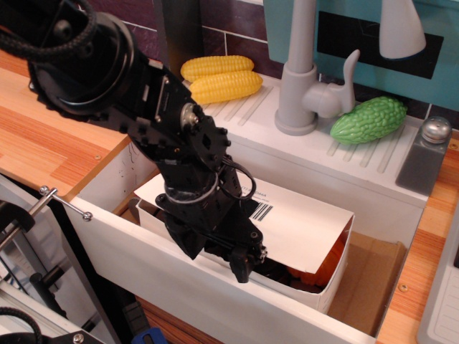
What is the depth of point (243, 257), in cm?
33.5
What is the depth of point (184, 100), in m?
0.259
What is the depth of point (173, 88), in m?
0.247
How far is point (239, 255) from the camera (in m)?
0.337
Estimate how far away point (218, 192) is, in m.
0.326
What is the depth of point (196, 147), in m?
0.267
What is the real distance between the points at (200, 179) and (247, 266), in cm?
9.2
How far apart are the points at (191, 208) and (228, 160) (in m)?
0.046
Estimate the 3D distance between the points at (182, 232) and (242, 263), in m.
0.063
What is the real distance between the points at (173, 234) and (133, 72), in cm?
20.6
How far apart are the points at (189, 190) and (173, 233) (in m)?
0.082
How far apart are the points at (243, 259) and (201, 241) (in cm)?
8.1
